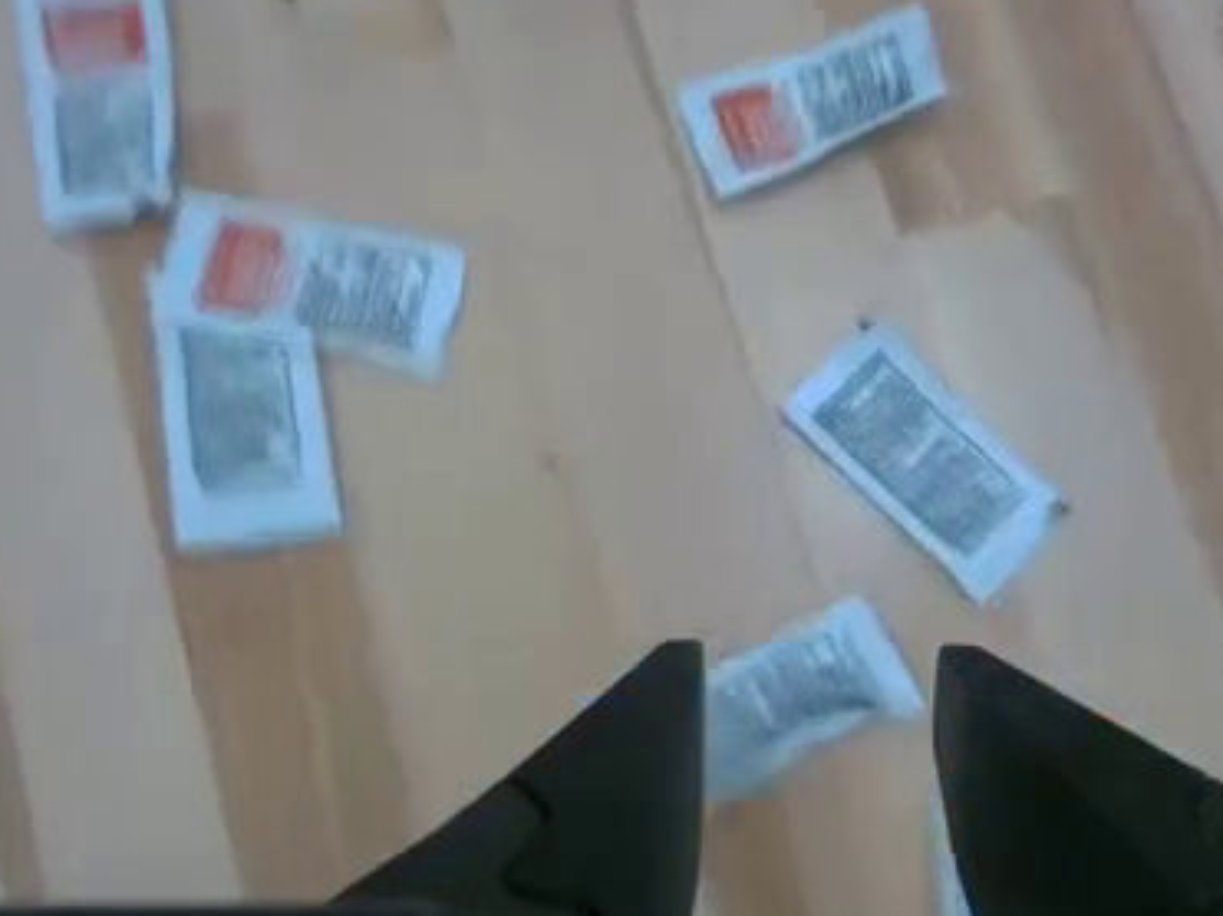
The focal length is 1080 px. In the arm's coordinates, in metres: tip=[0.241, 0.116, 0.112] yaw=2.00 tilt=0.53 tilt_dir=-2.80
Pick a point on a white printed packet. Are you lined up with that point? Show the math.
White printed packet: at (789, 107)
Going straight down, the gripper lands at: (740, 680)
Error right in the picture ≈ 0.011 m
Error up in the picture ≈ 0.135 m
Picture right, in the arm's axes = (cos(yaw), sin(yaw)) = (cos(2.00), sin(2.00)) = (-0.416, 0.909)
Picture up, in the arm's axes = (-sin(yaw), cos(yaw)) = (-0.909, -0.416)
Move = error right × picture right + error up × picture up = 0.011 × (-0.416, 0.909) + 0.135 × (-0.909, -0.416) = (-0.127, -0.046) m
Goal = tip + move = (0.241, 0.116) + (-0.127, -0.046) = (0.114, 0.070) m
Distance to move = √((-0.127)² + (-0.046)²) = 0.135 m
Lined up (within 0.02 m)? 0.135 ≥ 0.02, so no
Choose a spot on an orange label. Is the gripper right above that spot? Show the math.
Orange label: at (245, 268)
Going straight down, the gripper lands at: (740, 680)
Error right in the picture ≈ -0.110 m
Error up in the picture ≈ 0.089 m
Picture right, in the arm's axes = (cos(yaw), sin(yaw)) = (cos(2.00), sin(2.00)) = (-0.416, 0.909)
Picture up, in the arm's axes = (-sin(yaw), cos(yaw)) = (-0.909, -0.416)
Move = error right × picture right + error up × picture up = -0.110 × (-0.416, 0.909) + 0.089 × (-0.909, -0.416) = (-0.035, -0.137) m
Goal = tip + move = (0.241, 0.116) + (-0.035, -0.137) = (0.206, -0.021) m
Distance to move = √((-0.035)² + (-0.137)²) = 0.141 m
Lined up (within 0.02 m)? 0.141 ≥ 0.02, so no
